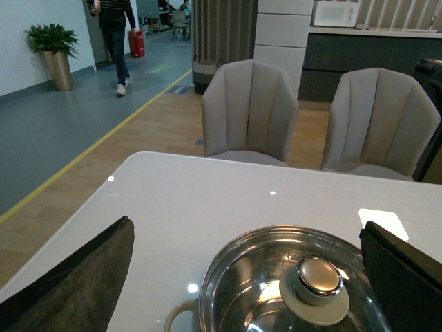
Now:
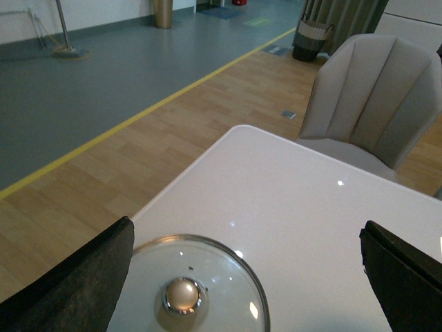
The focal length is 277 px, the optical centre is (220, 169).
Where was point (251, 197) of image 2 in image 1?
[148, 205]
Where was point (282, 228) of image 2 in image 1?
[176, 220]
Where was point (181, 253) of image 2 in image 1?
hidden
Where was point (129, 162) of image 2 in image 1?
[51, 224]
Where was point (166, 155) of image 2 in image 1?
hidden
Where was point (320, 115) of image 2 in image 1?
[216, 133]
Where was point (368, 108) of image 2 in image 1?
[251, 119]
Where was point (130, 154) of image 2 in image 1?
[51, 217]
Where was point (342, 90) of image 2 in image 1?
[227, 109]
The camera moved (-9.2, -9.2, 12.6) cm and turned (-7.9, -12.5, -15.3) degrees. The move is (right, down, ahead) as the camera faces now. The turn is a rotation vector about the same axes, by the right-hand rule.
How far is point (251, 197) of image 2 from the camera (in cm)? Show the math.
Match in image 1: (148, 205)
Lens distortion: small
Corrected for the turn = (148, 205) rotated by (7.9, 12.5, 15.3) degrees = (208, 155)
Shift in x = 208 - 251 = -43 px
Pixels from centre = 208 - 220 = -12 px
Depth = (focal length · move right - pixels from centre · move ahead) / shift = (277 · (-9.2) - (-12) · 12.6) / (-43) = (-2548.4 - (-151.2)) / (-43) = -2397.2 / (-43) = 55.7 cm
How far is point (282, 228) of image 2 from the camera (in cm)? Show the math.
Match in image 1: (176, 220)
Lens distortion: small
Corrected for the turn = (176, 220) rotated by (7.9, 12.5, 15.3) degrees = (230, 176)
Shift in x = 230 - 282 = -52 px
Pixels from centre = 230 - 220 = 10 px
Depth = (focal length · move right - pixels from centre · move ahead) / shift = (277 · (-9.2) - 10 · 12.6) / (-52) = (-2548.4 - 126) / (-52) = -2674.4 / (-52) = 51.4 cm
